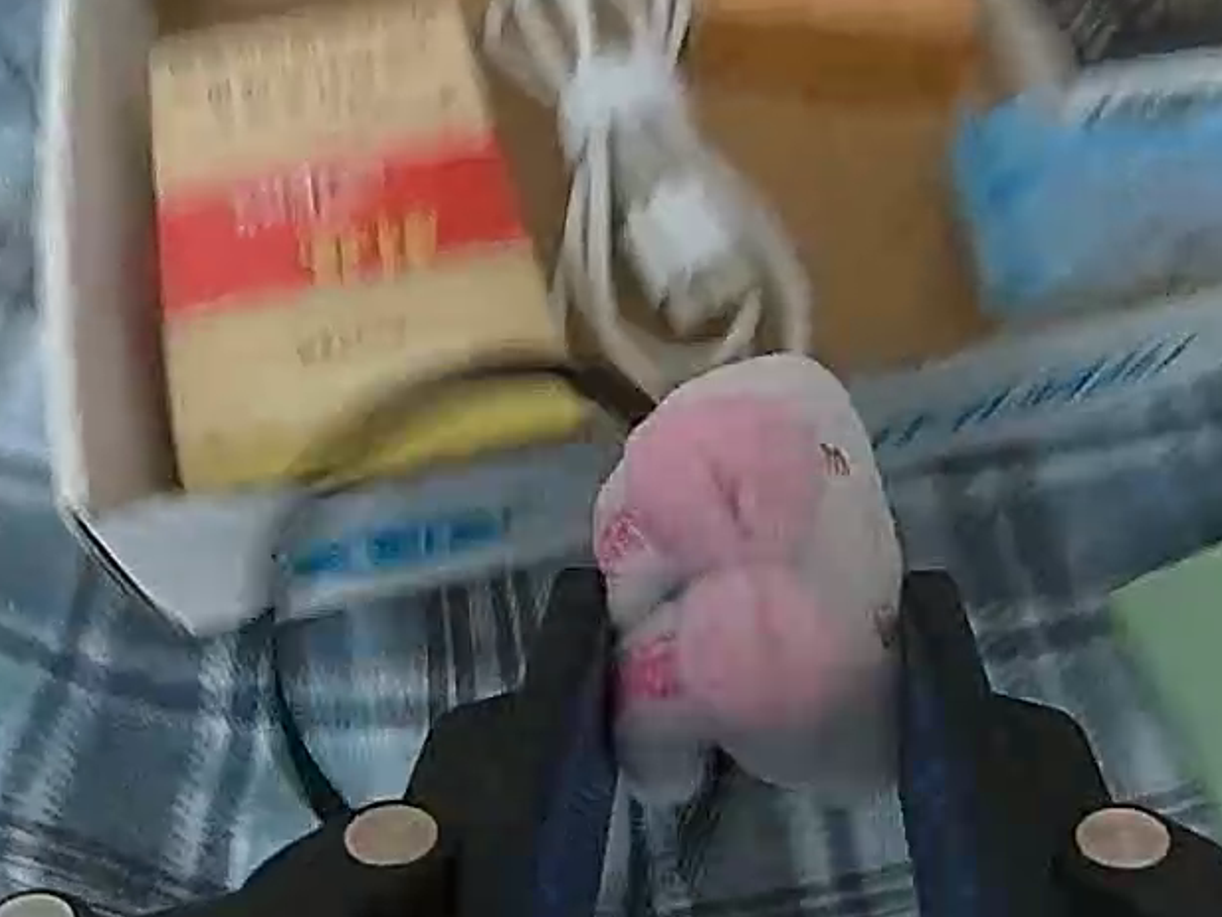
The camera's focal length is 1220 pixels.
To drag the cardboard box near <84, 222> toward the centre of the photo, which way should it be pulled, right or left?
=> Right
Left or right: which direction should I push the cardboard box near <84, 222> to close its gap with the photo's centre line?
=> Right
